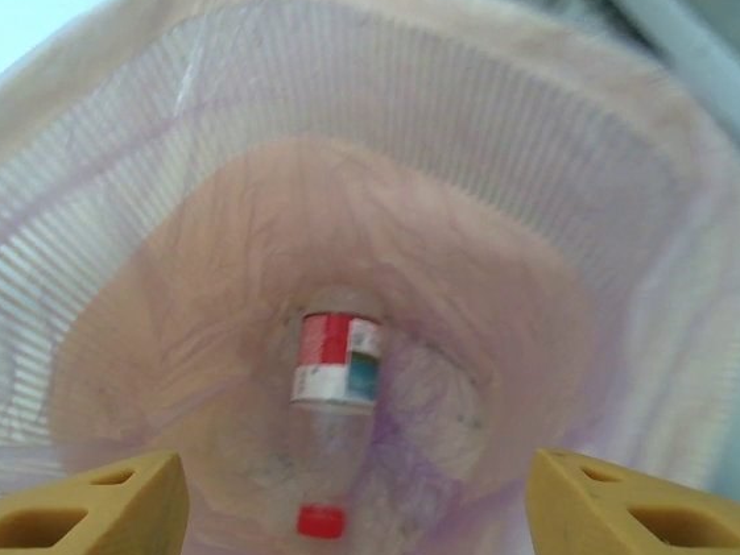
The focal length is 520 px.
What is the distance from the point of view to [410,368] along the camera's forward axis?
443mm

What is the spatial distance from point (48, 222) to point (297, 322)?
0.228m

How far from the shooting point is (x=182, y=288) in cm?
32.3

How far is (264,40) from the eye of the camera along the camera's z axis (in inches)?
9.64

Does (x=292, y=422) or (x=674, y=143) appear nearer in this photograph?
(x=674, y=143)

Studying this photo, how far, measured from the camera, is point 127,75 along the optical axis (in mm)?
216

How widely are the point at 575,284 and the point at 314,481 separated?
0.823 feet

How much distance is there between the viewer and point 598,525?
0.227ft

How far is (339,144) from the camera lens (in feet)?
0.972

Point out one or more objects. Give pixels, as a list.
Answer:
- clear bottle [337,368]

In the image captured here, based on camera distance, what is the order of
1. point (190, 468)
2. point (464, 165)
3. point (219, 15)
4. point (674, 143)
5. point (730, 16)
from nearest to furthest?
point (674, 143) < point (219, 15) < point (464, 165) < point (730, 16) < point (190, 468)

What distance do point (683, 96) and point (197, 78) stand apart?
0.201m

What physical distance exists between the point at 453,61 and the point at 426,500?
1.028 feet

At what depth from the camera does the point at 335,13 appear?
23.1 centimetres

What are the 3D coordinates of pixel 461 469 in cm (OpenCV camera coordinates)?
(7.1, 15.1, 40.5)

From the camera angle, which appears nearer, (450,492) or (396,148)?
(396,148)

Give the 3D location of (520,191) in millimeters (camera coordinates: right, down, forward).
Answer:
(73, -42, 255)

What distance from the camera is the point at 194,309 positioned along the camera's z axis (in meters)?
0.342
